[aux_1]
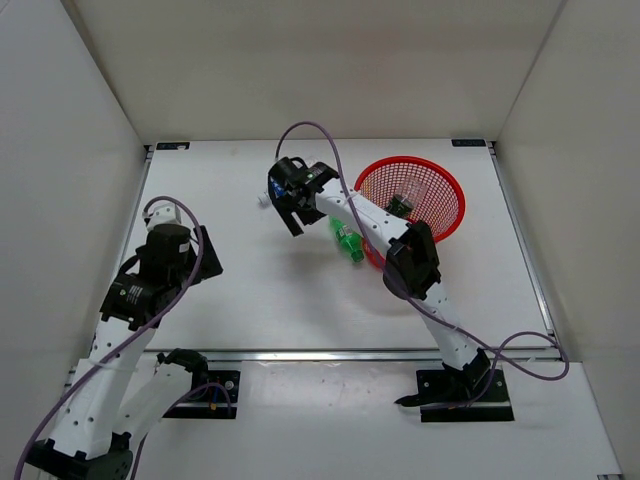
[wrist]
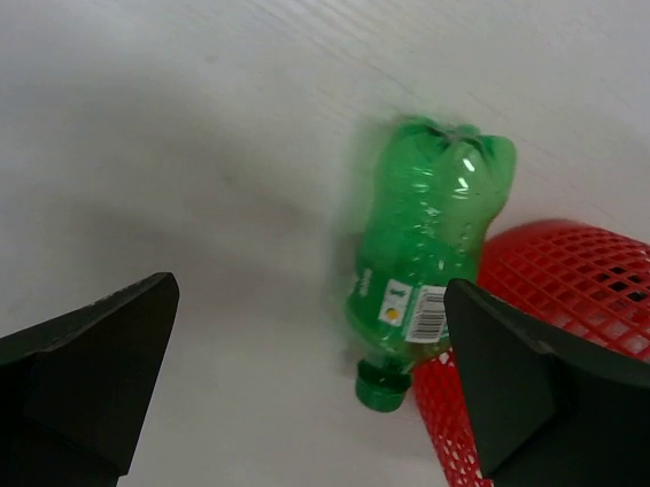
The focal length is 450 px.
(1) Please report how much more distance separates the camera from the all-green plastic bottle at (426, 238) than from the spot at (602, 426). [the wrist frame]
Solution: 13.8 centimetres
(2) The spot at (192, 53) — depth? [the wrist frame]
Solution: 19.0 centimetres
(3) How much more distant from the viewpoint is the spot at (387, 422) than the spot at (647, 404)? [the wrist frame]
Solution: 26.9 centimetres
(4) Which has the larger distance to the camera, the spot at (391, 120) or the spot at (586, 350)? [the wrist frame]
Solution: The spot at (391, 120)
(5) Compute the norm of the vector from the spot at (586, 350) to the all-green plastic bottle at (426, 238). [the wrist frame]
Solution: 11.9 centimetres
